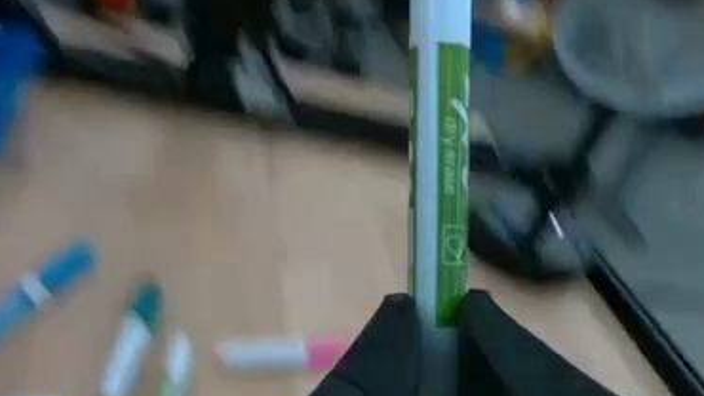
### Depth of the surface at (x=421, y=58) from the viewer? I need it in cm. Leave out the unit.
10.1

### Which one is less deep in the scene, the surface at (x=233, y=358) or the green-and-white marker at (x=442, y=94)?
green-and-white marker at (x=442, y=94)

### How far away from the viewer does the surface at (x=360, y=237) sit? I need it in cm. Leave out the unit.
50.2

### Give me the depth of the surface at (x=234, y=118). I need it in cm. Leave out the unit.
60.5

### Where along the depth axis is the surface at (x=117, y=259), counting from the camera? I need it in cm. Leave out the unit.
38.6

### I want to know how far the surface at (x=429, y=345) is from the camera. I need it in cm. Leave out the unit.
9.6

